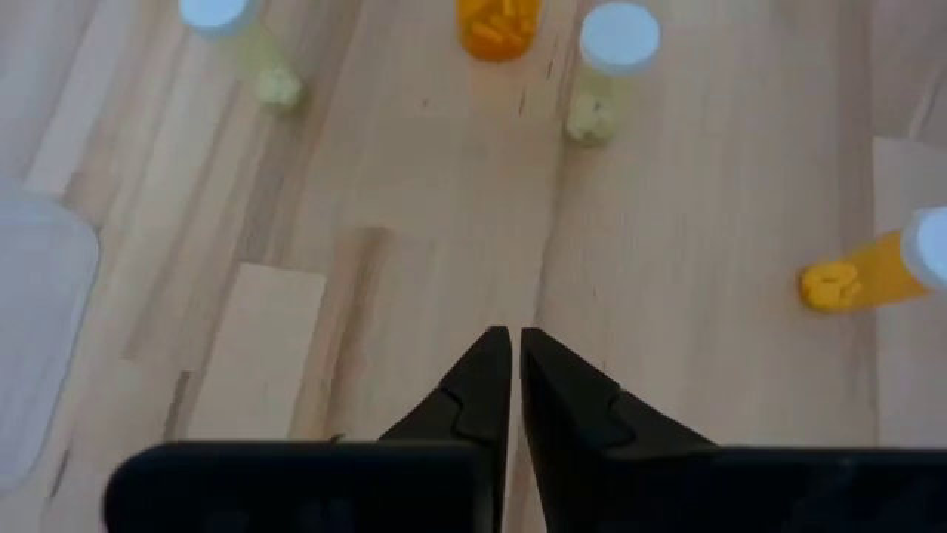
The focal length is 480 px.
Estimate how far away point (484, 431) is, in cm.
6.2
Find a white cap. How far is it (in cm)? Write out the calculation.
Location: (619, 37)
Opposite edges: (580, 39), (659, 39)
Size in the image = 659 - 580 = 79 px
Actual size ≈ 2.7 cm
Distance from the camera = focal length * actual size / size in the image = 480 * 2.7 / 79 = 16.4 cm
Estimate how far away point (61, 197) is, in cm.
22.9
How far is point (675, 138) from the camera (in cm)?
22.1
